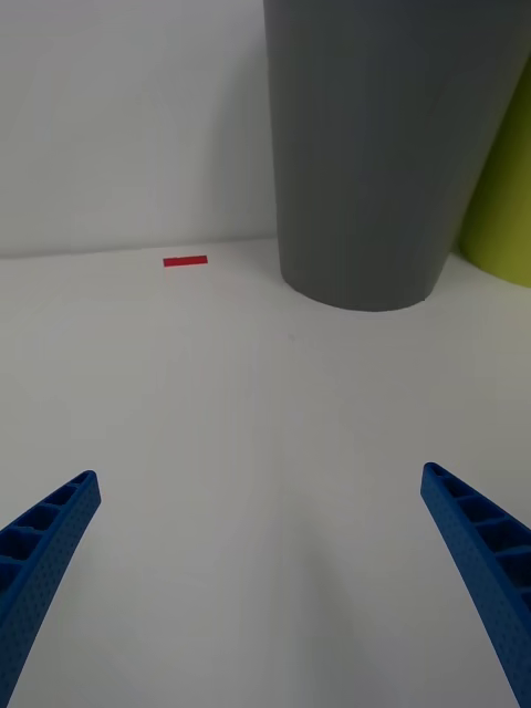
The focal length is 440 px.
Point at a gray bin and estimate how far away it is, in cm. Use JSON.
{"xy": [382, 155], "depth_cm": 29.9}
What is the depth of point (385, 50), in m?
0.256
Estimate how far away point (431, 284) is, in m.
0.403
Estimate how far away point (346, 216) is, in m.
0.337
